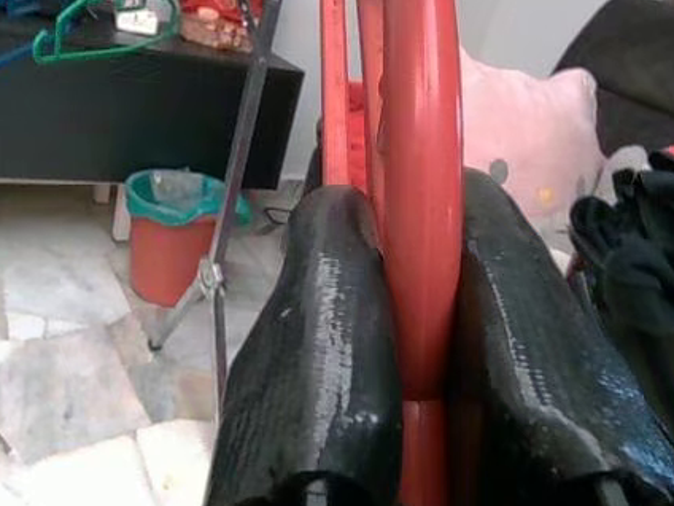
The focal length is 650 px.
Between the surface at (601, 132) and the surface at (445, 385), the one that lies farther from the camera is the surface at (601, 132).
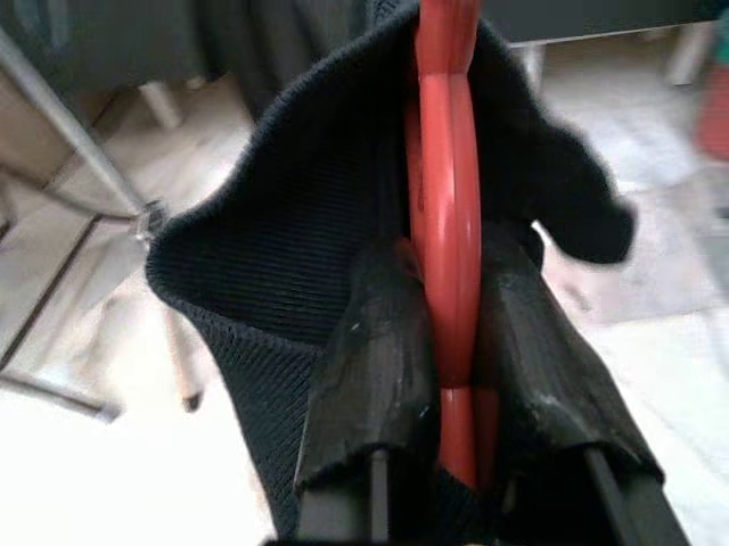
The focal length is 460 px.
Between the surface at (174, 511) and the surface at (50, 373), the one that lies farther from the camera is the surface at (50, 373).
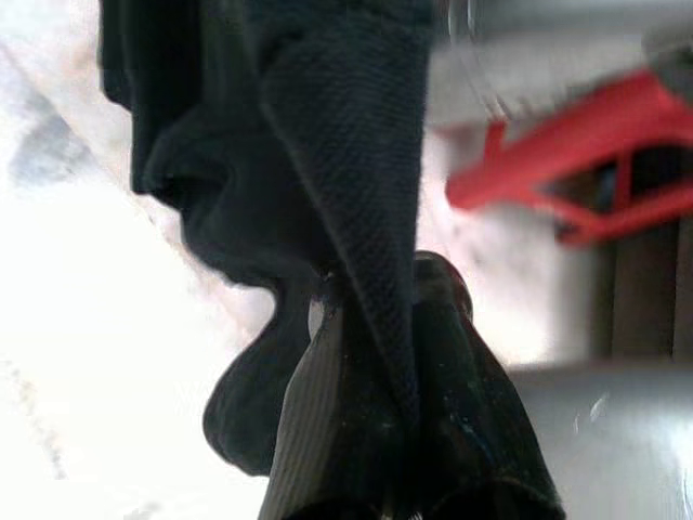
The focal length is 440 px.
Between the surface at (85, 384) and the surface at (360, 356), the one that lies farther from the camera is the surface at (85, 384).
